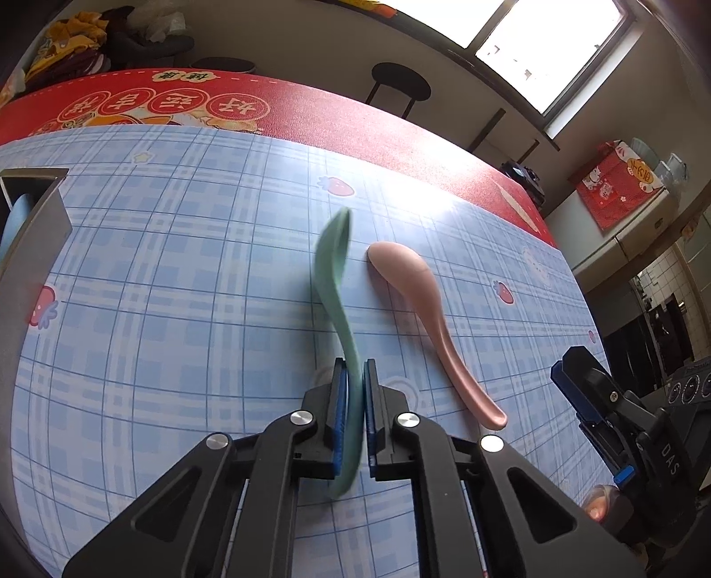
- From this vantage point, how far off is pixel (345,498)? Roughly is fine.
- About 10 cm.
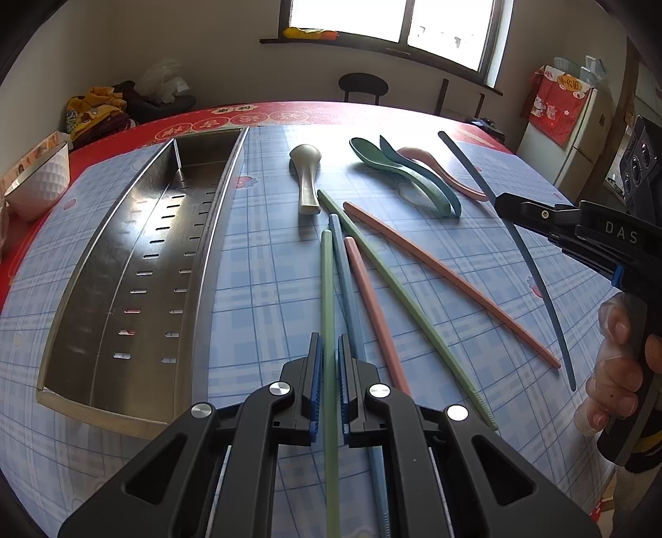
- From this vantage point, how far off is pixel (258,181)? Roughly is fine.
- About 23 cm.
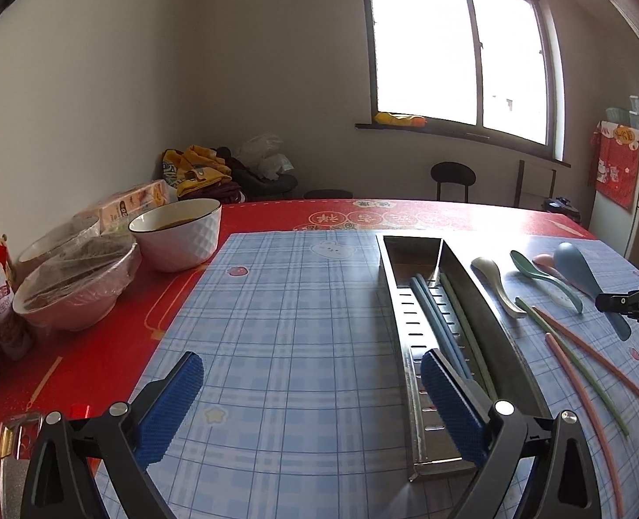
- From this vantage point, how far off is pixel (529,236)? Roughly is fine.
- About 45 cm.
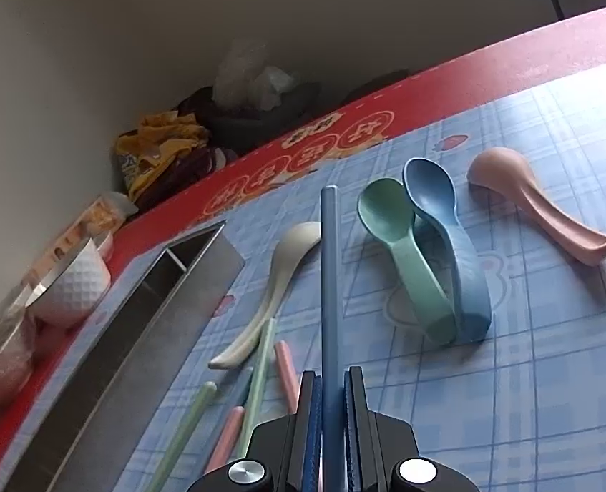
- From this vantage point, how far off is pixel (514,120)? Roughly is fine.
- About 31 cm.
